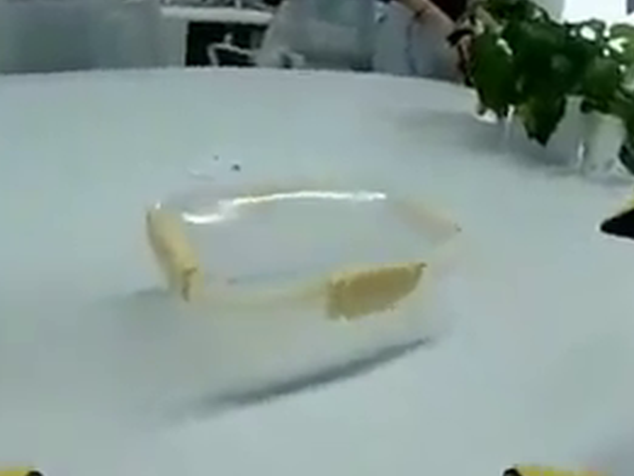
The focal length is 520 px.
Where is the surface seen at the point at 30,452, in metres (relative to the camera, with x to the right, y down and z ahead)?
(-0.131, 0.100, 0.197)

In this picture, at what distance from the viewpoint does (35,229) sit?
37.2 cm

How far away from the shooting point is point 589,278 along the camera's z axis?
45.3 cm

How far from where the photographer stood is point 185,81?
3.108 feet

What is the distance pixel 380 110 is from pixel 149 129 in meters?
0.462

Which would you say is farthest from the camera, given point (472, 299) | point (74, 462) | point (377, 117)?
point (377, 117)

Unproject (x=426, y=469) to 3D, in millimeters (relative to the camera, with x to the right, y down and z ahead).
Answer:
(55, 114, 233)

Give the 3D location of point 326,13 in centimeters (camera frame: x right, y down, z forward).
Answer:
(6.0, -122.9, 264.1)

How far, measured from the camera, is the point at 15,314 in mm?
280

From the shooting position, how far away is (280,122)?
757 millimetres

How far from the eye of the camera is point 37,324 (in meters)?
0.278

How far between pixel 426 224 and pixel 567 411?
155mm

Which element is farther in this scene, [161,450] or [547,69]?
[547,69]

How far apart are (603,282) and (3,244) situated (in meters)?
0.534

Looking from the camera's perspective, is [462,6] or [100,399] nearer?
[100,399]

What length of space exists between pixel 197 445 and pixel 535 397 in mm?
204

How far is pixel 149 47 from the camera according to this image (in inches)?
41.45

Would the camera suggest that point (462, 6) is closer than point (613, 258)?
No

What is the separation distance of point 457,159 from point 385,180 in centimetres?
19.4

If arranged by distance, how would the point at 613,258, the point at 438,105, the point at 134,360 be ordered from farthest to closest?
the point at 438,105 → the point at 613,258 → the point at 134,360

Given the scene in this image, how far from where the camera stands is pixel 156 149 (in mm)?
576

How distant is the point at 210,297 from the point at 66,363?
0.333 feet

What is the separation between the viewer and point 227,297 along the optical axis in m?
0.230
